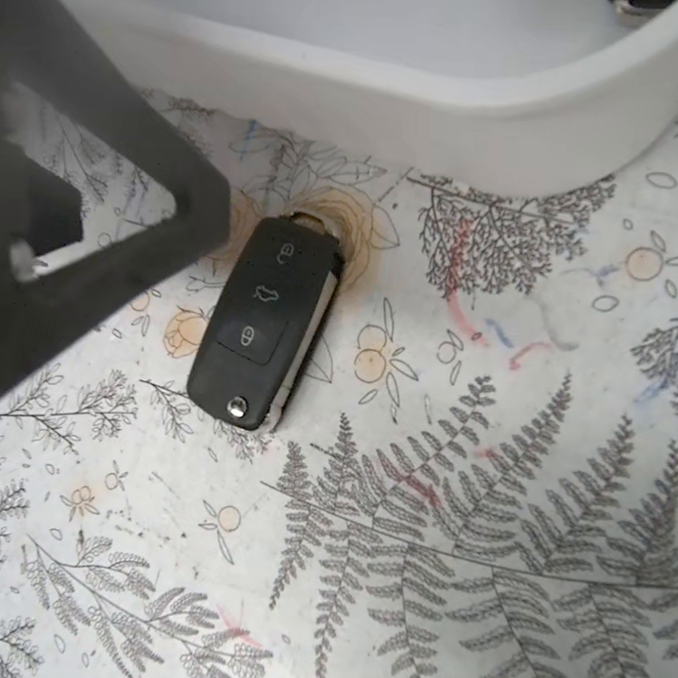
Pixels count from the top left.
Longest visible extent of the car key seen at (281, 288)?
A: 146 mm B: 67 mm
B: 67 mm
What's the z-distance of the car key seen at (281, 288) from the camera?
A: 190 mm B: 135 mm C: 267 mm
A: 190 mm
